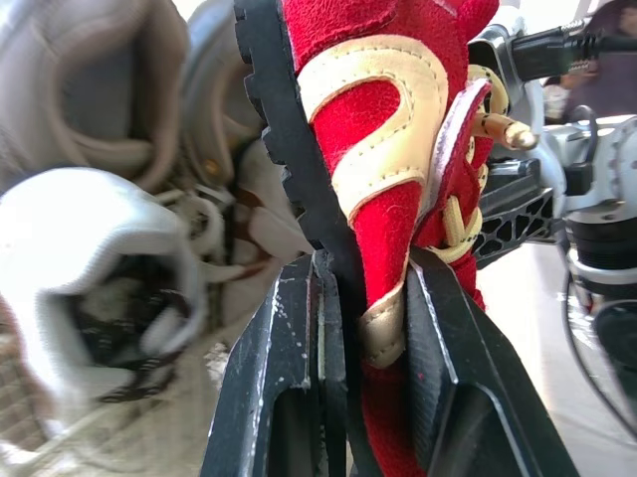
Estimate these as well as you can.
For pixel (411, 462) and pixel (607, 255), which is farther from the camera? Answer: My answer is pixel (607, 255).
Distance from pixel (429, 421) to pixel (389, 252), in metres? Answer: roughly 0.029 m
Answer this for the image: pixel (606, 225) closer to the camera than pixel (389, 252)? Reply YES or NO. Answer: NO
